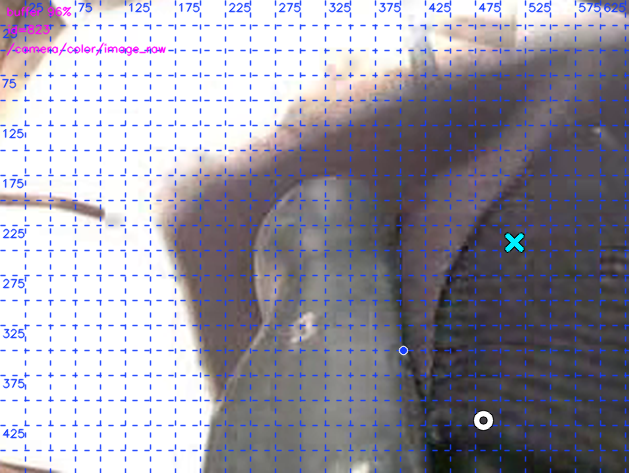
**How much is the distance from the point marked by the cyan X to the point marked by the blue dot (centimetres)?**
1.4

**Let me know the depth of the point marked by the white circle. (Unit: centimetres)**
6.3

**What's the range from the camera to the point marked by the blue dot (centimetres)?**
6.5

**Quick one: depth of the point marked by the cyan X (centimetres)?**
7.0

